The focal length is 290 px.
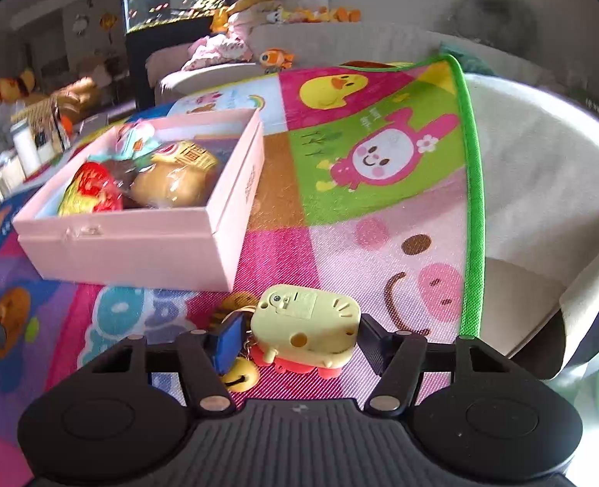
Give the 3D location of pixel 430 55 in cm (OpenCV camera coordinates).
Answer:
(43.3, -62.4, 73.6)

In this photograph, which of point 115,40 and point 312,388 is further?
point 115,40

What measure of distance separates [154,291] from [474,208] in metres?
0.237

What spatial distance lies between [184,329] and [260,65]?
5.176 ft

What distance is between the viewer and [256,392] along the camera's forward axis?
0.442 feet

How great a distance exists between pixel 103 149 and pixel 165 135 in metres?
0.076

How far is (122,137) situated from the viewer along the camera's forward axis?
26.0 cm

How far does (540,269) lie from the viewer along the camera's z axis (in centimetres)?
21.4

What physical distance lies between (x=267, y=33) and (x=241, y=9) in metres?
0.414

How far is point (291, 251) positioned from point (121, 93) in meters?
4.102

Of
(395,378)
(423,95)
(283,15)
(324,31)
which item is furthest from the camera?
(283,15)

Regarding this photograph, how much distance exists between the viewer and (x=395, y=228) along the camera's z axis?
0.694 feet

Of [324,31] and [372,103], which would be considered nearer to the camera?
[372,103]

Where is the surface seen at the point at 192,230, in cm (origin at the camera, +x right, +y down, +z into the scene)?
(-6.0, -0.7, 15.5)

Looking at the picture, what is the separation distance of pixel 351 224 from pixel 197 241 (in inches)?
4.82

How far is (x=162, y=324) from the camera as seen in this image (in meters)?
0.166

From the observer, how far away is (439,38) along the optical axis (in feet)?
2.261

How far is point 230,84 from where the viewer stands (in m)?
0.471

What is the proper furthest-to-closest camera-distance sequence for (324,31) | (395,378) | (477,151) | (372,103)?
(324,31)
(372,103)
(477,151)
(395,378)

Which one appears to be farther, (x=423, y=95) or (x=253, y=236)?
(x=423, y=95)

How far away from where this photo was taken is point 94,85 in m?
1.717

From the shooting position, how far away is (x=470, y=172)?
19.5 cm

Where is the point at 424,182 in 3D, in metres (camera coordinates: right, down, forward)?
(0.104, -0.051, 0.220)
